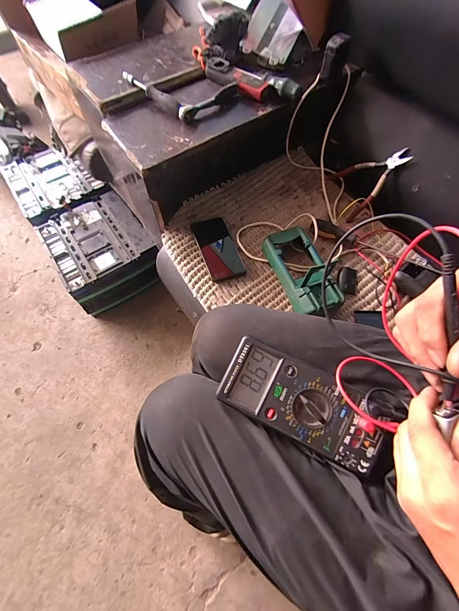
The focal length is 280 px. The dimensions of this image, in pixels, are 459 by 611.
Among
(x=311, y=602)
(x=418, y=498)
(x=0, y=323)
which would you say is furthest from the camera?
(x=0, y=323)

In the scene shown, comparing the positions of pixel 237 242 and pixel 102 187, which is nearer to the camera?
pixel 237 242

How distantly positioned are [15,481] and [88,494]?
8.10 inches

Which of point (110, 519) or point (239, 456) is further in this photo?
point (110, 519)

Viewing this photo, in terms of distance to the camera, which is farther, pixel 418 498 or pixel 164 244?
pixel 164 244

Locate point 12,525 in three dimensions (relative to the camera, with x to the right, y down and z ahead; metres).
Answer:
(-0.548, 0.556, 0.707)

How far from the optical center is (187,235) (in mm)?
655

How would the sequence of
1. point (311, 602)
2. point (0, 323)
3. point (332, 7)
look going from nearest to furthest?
point (311, 602)
point (332, 7)
point (0, 323)

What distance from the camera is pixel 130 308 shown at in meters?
0.97

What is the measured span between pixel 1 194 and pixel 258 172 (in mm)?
1169

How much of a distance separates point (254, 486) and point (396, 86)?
0.85 m

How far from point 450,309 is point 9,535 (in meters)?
1.04

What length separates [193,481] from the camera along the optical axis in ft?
1.06

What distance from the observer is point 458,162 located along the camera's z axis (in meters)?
0.57

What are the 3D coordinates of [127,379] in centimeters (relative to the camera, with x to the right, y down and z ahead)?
(-31.7, 22.9, 86.9)

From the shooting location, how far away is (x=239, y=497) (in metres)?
0.30

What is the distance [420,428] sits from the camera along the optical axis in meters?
0.22

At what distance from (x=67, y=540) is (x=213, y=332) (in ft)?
2.39

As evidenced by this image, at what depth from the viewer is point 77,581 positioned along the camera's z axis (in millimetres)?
664

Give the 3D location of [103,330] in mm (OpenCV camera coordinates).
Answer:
(-417, 83, 931)

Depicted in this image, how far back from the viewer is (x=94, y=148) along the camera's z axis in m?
0.84

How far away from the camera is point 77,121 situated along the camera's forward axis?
0.87m

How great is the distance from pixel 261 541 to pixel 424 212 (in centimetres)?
68.8
